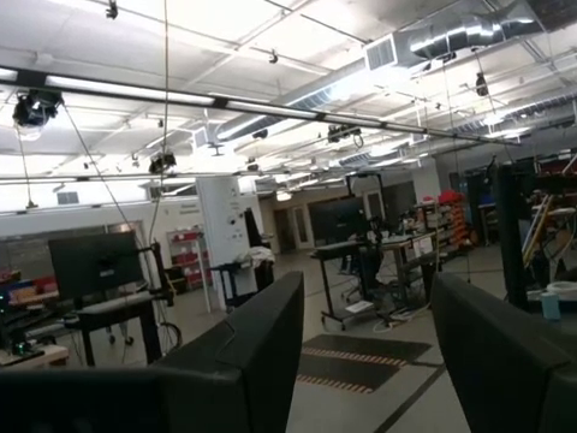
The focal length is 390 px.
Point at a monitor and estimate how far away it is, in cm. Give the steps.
Position in the image: (96, 260)
Endpoints: (90, 236), (102, 291)
Apparent span = √((102 - 90)² + (291 - 236)²) = 56 px
Actual span ≈ 40.8 cm
Depth = focal length · actual span / apparent span = 390 · 40.8 / 56 = 284.1 cm
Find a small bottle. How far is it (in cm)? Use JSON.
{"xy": [551, 301], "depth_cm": 97.1}
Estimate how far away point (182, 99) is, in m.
2.934
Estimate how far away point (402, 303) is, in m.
4.497
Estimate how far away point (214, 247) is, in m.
5.150
